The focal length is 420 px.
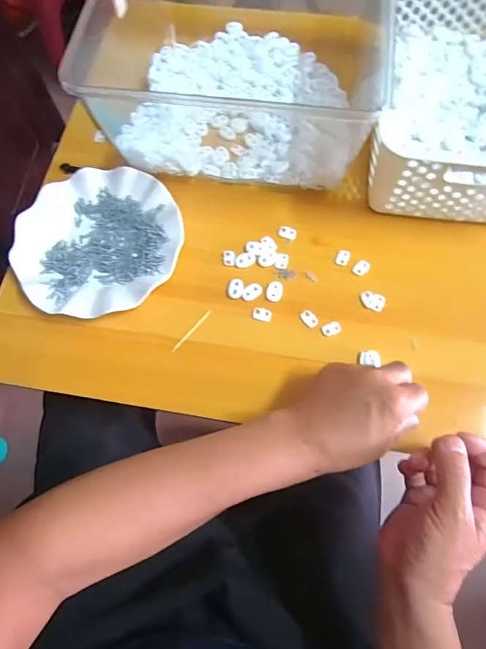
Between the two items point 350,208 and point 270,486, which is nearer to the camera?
point 270,486

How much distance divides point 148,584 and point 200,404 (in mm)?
183

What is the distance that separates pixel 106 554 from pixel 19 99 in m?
0.888

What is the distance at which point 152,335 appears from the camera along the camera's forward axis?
0.440 metres

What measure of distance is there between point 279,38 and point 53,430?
1.906 feet

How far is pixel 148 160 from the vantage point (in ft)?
1.566

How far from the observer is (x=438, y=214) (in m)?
0.461

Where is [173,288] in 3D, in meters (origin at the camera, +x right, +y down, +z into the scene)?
(-0.075, -0.038, 0.451)

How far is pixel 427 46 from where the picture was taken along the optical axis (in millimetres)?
538

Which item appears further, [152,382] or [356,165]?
[356,165]

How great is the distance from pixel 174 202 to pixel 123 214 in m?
0.062

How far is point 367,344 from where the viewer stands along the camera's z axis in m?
0.430

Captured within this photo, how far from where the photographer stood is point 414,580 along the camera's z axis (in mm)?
301

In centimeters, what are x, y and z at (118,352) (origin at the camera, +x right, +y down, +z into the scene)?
(-12.9, 2.9, 43.4)

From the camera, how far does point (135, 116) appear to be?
509 millimetres

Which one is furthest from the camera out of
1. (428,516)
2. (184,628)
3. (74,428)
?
(74,428)

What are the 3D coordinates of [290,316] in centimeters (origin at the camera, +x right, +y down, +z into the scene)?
(5.0, -0.8, 44.6)

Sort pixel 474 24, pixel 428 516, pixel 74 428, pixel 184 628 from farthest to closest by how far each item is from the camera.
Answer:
1. pixel 474 24
2. pixel 74 428
3. pixel 184 628
4. pixel 428 516

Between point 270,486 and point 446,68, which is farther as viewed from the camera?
point 446,68

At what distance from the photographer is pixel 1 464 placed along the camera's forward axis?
2.861ft

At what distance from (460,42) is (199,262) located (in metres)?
0.440

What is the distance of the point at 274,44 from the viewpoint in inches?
22.27

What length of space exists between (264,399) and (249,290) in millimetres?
119
